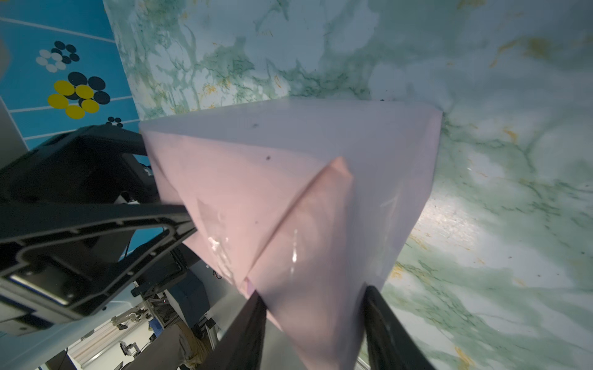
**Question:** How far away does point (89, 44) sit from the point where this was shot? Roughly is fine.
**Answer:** about 17 inches

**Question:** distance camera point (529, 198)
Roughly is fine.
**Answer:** about 5 inches

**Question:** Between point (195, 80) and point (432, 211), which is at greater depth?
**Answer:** point (195, 80)

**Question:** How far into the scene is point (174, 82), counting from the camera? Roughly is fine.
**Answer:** about 13 inches

